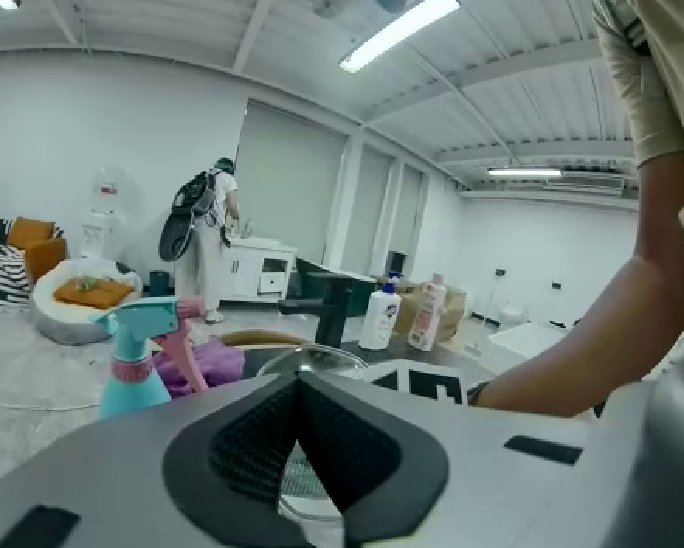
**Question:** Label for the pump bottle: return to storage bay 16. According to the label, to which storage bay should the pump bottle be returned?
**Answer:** The pump bottle should be returned to storage bay 16.

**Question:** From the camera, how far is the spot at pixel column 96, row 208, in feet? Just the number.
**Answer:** 4.5

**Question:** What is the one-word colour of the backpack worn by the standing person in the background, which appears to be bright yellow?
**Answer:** Black

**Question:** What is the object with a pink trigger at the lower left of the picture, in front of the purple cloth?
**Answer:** It is a spray bottle.

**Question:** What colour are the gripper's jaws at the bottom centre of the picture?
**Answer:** The gripper's jaws are black.

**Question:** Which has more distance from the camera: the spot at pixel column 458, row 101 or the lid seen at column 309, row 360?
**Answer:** spot at pixel column 458, row 101

